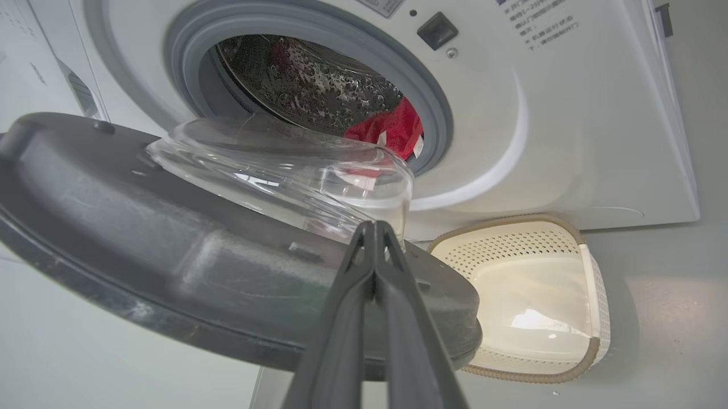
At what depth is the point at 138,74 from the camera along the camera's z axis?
0.842 ft

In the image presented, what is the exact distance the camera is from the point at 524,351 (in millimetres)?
406

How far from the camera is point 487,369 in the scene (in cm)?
43.1

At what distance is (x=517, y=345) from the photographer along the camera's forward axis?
416mm

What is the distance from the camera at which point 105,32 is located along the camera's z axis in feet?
0.71

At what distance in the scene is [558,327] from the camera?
38.6cm

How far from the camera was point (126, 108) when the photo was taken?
305 mm

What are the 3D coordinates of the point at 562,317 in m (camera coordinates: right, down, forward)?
(0.282, 0.162, 0.386)

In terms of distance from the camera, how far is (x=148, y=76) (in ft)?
0.85

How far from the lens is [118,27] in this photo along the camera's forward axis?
21.3 centimetres
